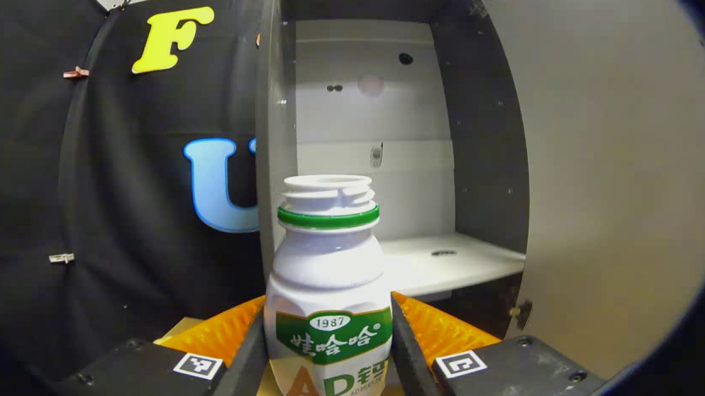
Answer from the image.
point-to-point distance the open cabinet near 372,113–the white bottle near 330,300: 56.2 cm
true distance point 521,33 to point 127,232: 109.4 cm
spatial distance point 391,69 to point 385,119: 15.3 cm
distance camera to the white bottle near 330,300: 9.4 cm
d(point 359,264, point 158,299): 91.0 cm
